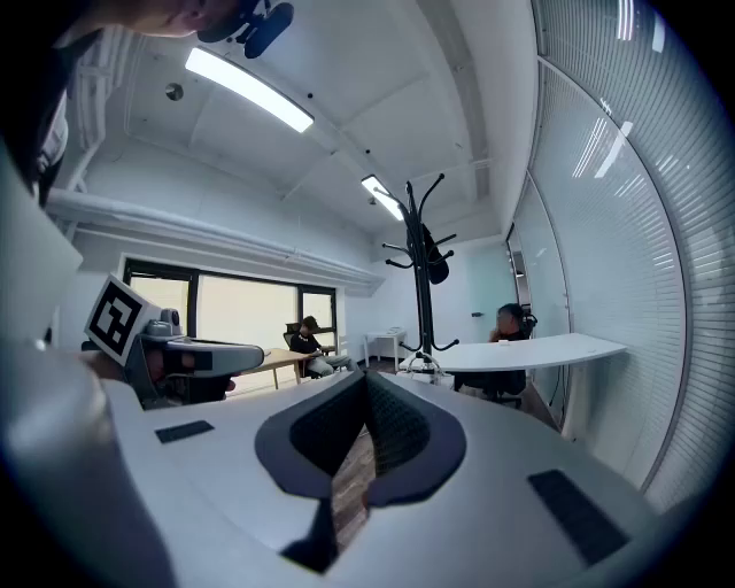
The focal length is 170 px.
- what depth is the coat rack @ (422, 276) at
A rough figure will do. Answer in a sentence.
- The coat rack @ (422, 276) lies at roughly 2 feet from the camera.
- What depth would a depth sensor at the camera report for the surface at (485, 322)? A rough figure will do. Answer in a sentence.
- From the lens, the surface at (485, 322) is about 10 feet away.
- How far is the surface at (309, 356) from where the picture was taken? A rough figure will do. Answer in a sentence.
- The picture puts the surface at (309, 356) at a depth of 6 feet.
